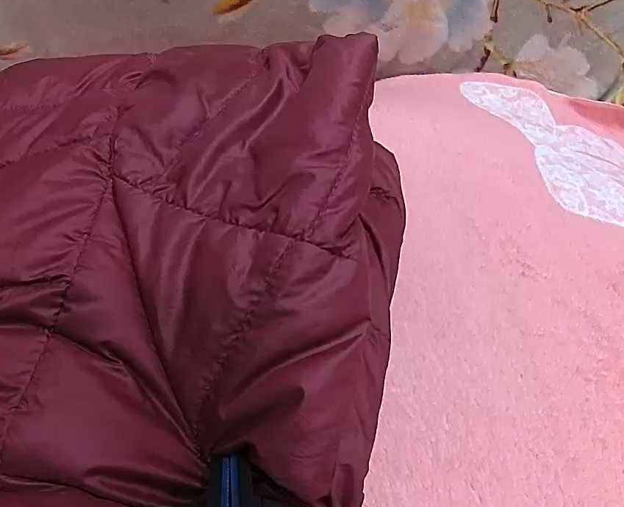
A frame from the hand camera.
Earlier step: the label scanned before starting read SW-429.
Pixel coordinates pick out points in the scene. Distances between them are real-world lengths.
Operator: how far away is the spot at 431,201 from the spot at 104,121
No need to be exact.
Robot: 0.19 m
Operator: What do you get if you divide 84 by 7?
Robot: 12
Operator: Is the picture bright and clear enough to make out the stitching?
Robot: Yes, the lighting is even and the stitch lines are easy to see.
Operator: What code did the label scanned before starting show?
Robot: SW-429
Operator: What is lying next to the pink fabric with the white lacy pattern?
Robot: A dark red, puffy quilted item lies next to it.
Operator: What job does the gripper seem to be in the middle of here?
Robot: Possibly folding or handling a garment
